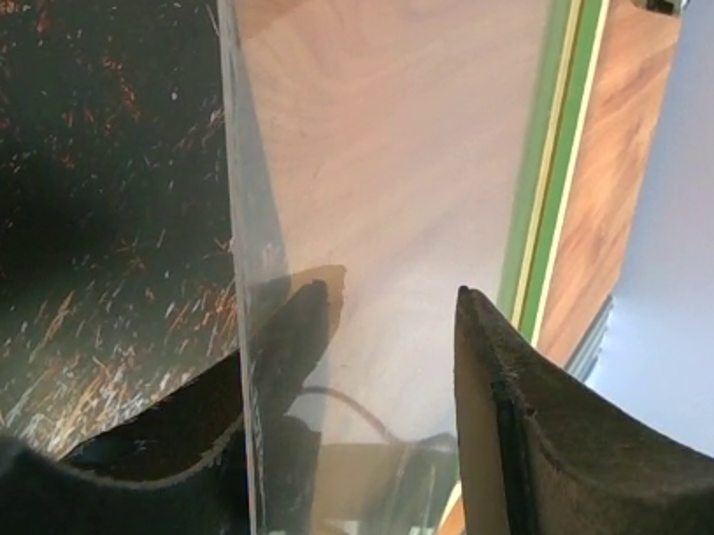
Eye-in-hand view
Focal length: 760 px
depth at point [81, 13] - 11 cm
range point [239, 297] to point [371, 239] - 8 cm
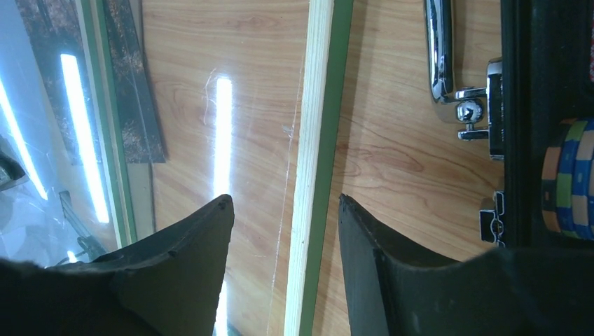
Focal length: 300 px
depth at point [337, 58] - 17 cm
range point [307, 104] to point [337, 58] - 3 cm
